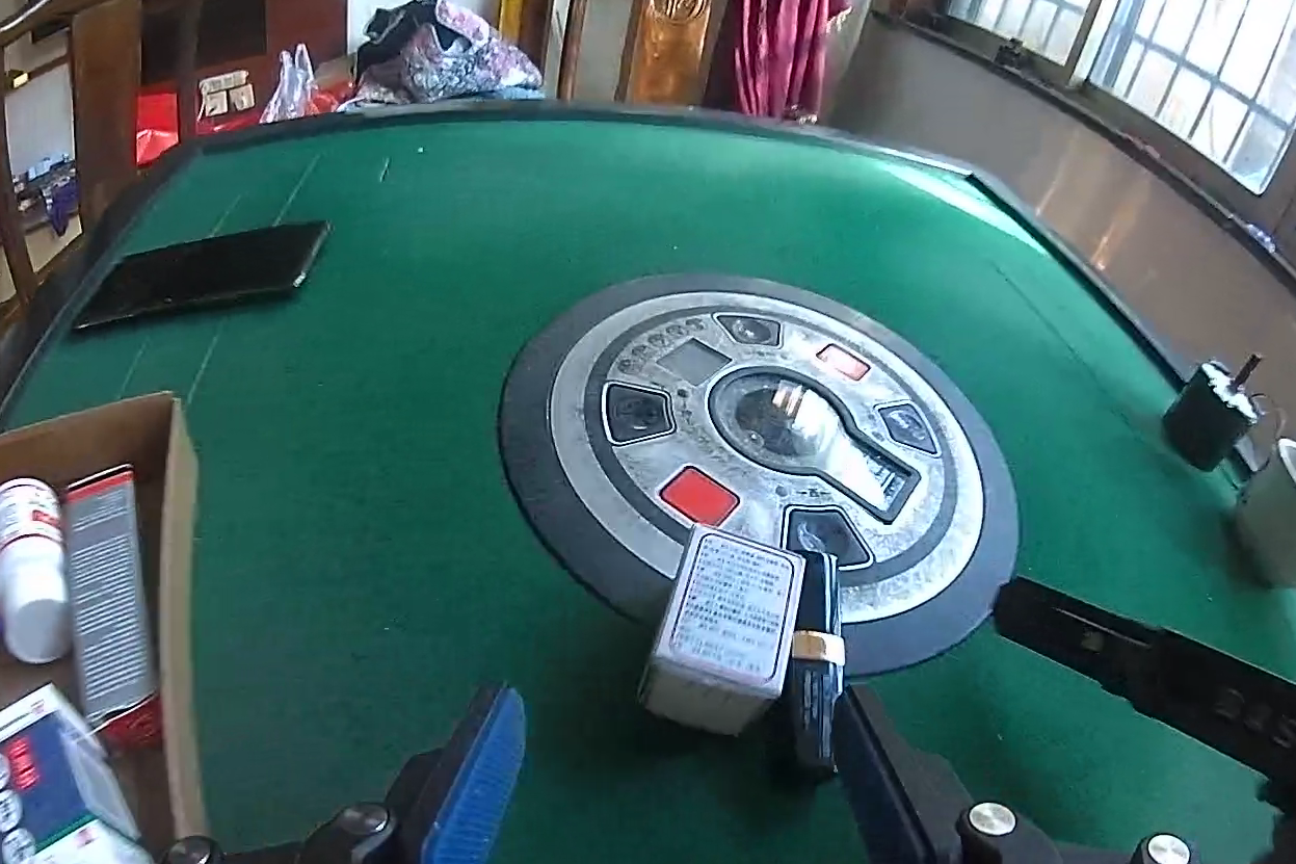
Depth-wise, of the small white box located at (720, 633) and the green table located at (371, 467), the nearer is the small white box.
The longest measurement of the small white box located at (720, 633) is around 2 in.
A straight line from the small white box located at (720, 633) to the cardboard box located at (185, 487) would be 7 in long.
